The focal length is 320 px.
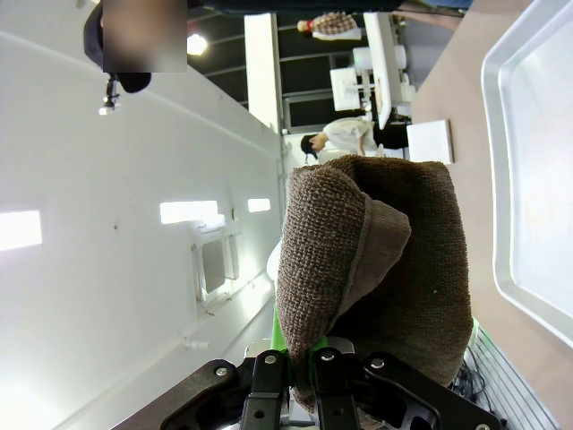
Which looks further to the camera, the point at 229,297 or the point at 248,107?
the point at 248,107

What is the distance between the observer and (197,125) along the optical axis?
3.281m

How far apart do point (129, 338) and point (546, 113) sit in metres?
2.462

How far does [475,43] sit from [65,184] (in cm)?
203.9

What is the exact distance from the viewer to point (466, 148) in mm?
610

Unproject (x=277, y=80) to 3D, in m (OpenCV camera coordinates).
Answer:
(-0.155, -2.635, 5.721)

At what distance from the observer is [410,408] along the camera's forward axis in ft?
0.263

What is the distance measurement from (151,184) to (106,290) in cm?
97.2

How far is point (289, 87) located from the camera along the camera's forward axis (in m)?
5.800

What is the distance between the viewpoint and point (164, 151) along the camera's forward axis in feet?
8.823

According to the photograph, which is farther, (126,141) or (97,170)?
(126,141)

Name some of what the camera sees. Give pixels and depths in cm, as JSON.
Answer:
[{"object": "table", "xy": [448, 99], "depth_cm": 68.0}]

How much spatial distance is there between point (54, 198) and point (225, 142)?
2599 mm

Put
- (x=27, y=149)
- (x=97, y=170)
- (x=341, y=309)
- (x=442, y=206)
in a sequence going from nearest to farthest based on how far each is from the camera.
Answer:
(x=341, y=309)
(x=442, y=206)
(x=27, y=149)
(x=97, y=170)

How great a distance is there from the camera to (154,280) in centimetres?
243.0

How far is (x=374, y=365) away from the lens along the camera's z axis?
0.311ft

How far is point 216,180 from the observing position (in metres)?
3.645

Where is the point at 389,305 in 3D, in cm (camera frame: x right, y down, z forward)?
(4.6, 3.8, 13.9)
